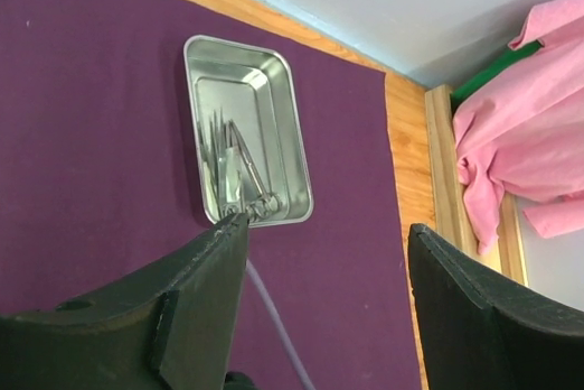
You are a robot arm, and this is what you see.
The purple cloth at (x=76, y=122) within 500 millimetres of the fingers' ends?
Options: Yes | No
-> Yes
